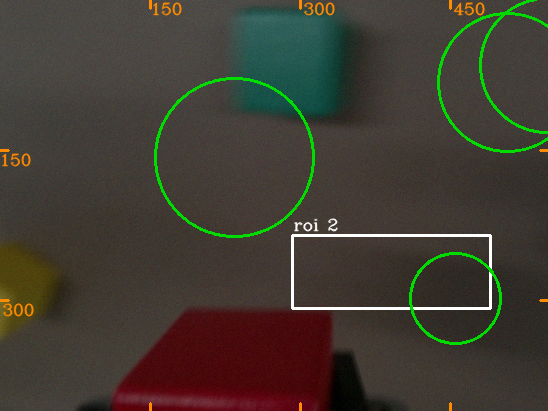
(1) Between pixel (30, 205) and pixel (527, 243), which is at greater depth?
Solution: Pixel (30, 205).
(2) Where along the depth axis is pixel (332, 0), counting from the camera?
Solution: 248 millimetres.
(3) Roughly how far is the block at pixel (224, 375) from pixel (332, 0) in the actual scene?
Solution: 214 millimetres.
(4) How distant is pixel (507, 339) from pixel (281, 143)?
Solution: 189 millimetres.
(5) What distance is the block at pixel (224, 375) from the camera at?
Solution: 111 millimetres.
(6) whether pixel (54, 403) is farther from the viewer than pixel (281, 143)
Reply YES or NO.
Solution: YES.
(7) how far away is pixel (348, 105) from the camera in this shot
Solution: 260 millimetres.
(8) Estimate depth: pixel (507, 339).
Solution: 267 millimetres.
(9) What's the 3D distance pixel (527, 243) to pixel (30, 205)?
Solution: 359 millimetres.
